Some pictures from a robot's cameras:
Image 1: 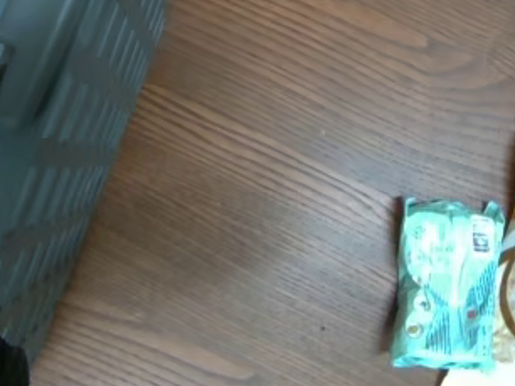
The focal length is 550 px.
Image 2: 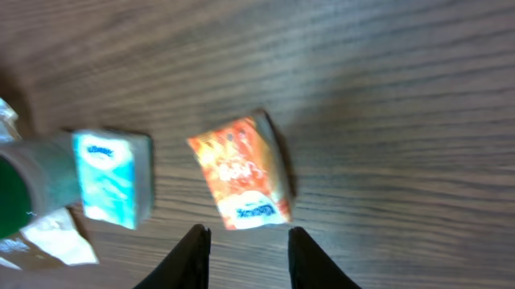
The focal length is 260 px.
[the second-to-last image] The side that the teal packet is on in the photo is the right.
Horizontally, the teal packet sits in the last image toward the left.
